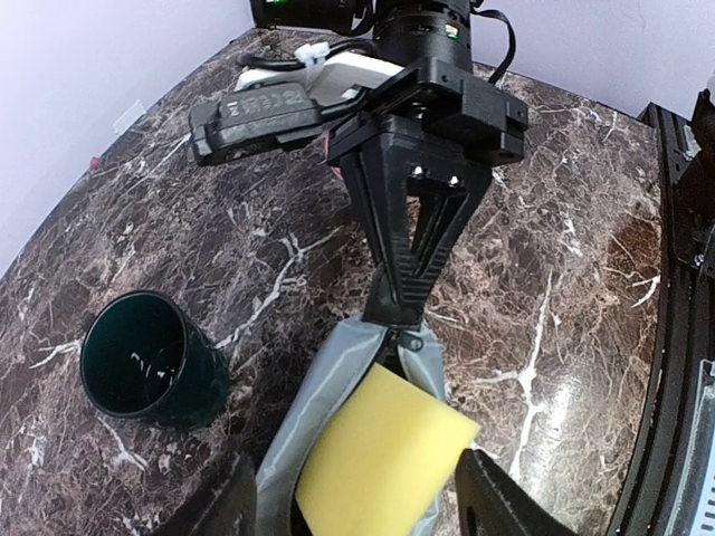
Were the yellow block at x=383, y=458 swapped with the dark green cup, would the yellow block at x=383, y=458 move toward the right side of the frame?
No
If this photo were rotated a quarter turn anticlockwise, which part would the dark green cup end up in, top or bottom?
Bottom
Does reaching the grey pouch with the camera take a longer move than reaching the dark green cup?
No
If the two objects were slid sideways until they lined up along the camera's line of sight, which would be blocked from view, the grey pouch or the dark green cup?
The dark green cup
